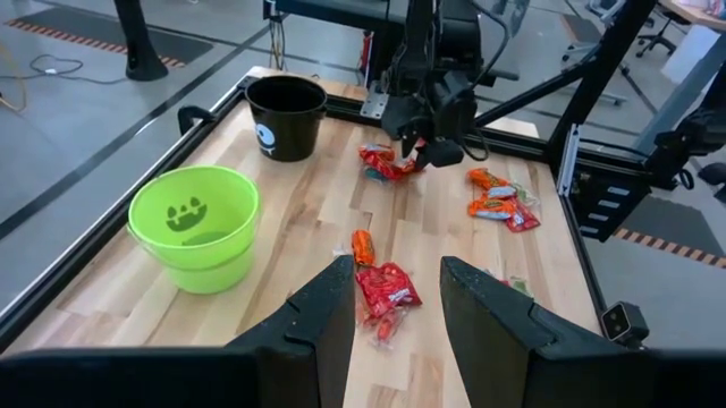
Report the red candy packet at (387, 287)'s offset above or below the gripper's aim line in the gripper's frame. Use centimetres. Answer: down 22.2
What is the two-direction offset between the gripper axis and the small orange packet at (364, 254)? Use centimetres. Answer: left 1.4, down 19.8
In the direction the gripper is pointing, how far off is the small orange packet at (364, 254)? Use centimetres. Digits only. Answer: 39.6
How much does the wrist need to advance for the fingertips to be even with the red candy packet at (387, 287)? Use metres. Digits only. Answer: 0.344
